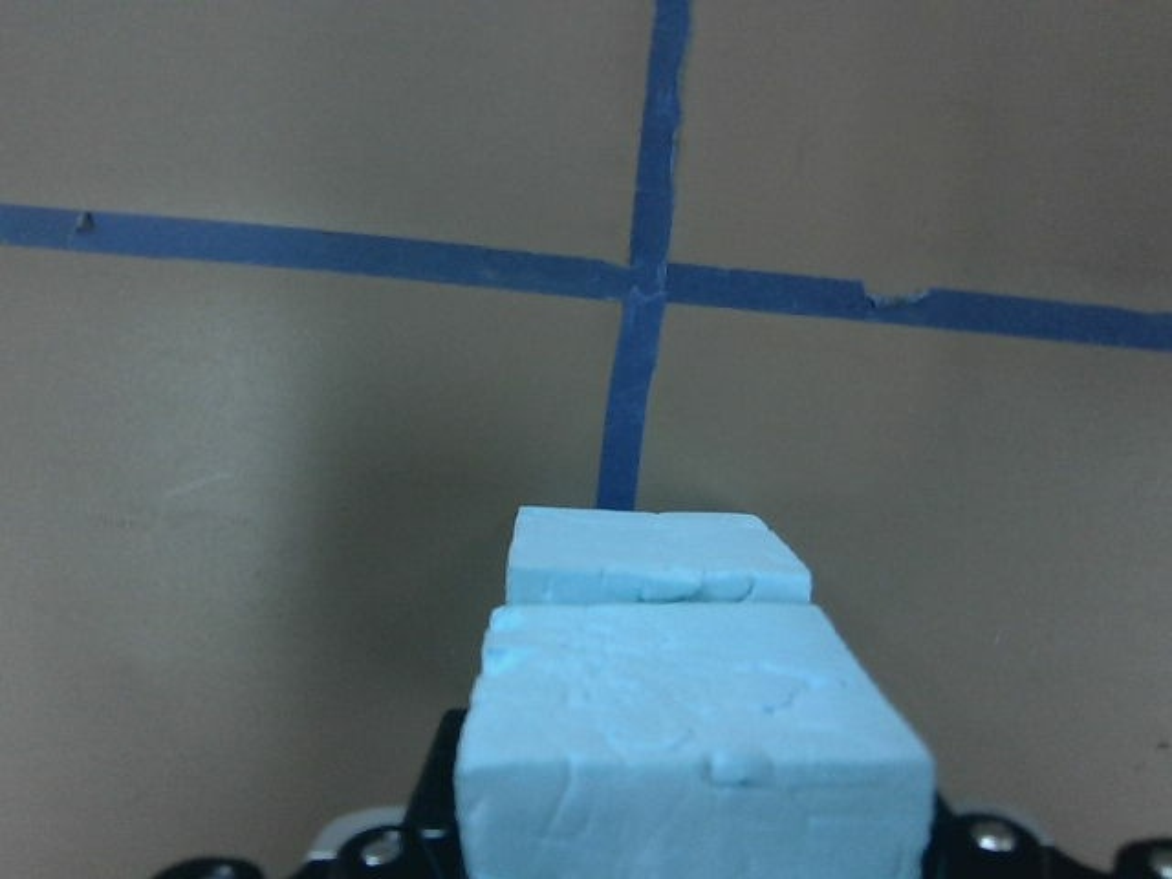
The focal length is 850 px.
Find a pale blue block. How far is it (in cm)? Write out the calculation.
Location: (687, 759)
Opposite edges: (462, 741), (918, 741)
Apparent span = 918 − 462 = 456 px
Actual span ≈ 6.2 cm
Distance = focal length × actual span / apparent span = 850 × 6.2 / 456 = 11.6 cm
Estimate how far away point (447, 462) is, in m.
0.217
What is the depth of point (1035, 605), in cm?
22.1
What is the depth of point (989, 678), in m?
0.224
